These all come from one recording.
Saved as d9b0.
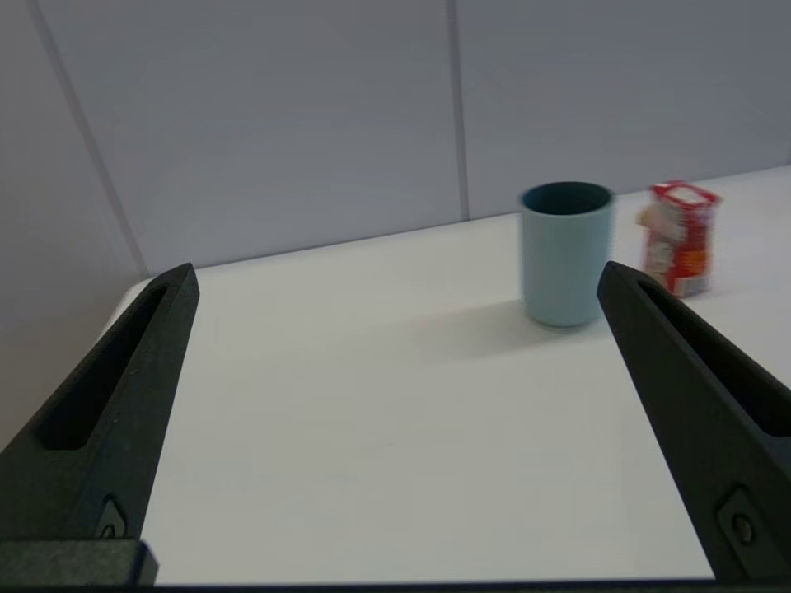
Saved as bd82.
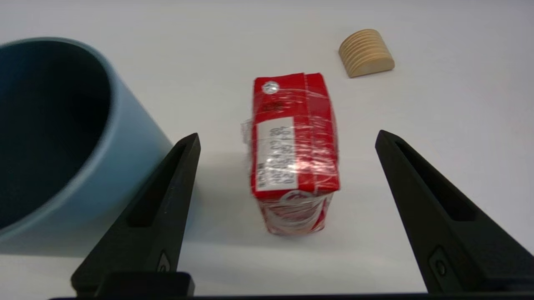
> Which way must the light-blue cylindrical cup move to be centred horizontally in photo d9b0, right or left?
left
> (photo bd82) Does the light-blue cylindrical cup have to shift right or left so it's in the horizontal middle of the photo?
right
